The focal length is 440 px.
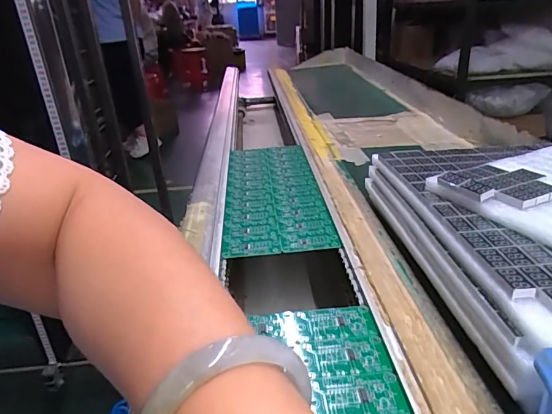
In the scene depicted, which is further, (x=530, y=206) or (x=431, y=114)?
(x=431, y=114)

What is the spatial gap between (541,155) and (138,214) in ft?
1.292

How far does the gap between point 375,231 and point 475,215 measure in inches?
5.32

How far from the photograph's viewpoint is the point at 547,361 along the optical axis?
0.210 meters

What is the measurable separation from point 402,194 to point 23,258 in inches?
13.10

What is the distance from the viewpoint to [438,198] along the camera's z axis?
38.0 centimetres

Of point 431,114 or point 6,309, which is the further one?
point 6,309

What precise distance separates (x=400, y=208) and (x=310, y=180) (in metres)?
0.243

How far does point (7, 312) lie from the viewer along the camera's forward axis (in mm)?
1151

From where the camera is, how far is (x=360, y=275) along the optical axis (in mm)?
407

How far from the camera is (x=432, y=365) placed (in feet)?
0.956

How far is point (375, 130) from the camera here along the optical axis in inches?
36.35

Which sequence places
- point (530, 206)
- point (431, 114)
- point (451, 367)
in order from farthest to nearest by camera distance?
point (431, 114)
point (530, 206)
point (451, 367)

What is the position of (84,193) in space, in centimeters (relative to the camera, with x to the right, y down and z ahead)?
(-10.5, -0.8, 24.1)

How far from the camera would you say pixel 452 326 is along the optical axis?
31.9cm

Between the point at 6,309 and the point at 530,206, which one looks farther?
the point at 6,309

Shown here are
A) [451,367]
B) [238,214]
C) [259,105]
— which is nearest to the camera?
[451,367]

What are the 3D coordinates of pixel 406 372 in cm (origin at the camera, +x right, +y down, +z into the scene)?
(8.8, 11.1, 29.4)

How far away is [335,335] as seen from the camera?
341 mm

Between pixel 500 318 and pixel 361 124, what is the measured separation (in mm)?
781

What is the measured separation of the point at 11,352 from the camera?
44.54 inches

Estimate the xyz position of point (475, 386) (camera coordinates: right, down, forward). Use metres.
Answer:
(0.125, 0.112, 0.273)

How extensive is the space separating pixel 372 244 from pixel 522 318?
0.205 meters
